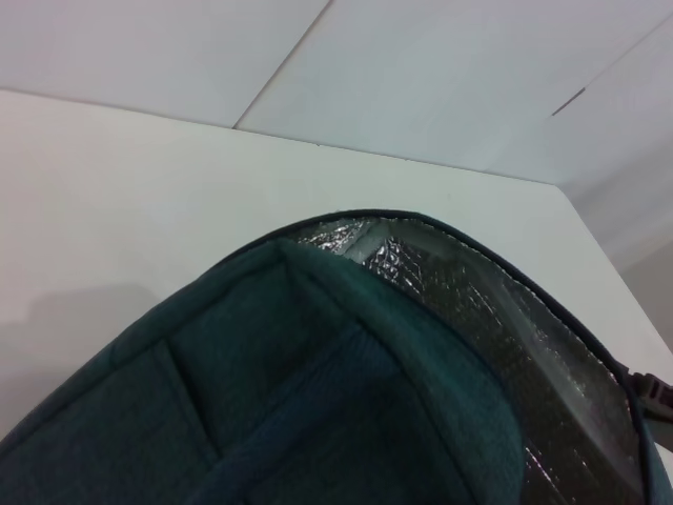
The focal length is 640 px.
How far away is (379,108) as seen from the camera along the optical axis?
577 mm

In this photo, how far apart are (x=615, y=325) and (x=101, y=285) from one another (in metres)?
0.658

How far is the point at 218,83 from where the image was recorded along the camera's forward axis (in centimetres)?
46.5

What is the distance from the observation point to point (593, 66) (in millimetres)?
661

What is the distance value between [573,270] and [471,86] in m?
0.329

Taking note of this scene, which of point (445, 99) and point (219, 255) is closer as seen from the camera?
point (219, 255)

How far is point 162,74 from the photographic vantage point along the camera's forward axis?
43.5 cm

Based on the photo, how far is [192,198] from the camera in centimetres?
44.6

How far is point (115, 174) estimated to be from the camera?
1.356 ft

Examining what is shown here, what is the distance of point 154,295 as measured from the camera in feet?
1.244

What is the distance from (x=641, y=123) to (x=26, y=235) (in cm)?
77.5

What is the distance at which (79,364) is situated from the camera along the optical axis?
0.326 metres

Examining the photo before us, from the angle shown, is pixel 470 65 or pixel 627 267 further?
pixel 627 267

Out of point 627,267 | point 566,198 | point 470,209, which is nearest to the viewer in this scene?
point 470,209

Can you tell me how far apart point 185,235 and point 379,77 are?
0.221 metres

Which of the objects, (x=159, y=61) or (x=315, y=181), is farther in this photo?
(x=315, y=181)

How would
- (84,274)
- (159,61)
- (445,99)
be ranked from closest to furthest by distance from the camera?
(84,274), (159,61), (445,99)

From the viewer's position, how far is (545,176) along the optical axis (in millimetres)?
891

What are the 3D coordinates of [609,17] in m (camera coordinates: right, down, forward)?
(0.253, -0.216, 0.587)

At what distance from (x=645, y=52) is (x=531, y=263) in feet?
0.826

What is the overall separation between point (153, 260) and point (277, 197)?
0.142 m

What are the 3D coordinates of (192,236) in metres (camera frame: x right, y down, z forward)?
(-0.091, -0.013, 0.426)

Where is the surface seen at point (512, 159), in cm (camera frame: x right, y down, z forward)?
(22.6, -11.9, 79.6)
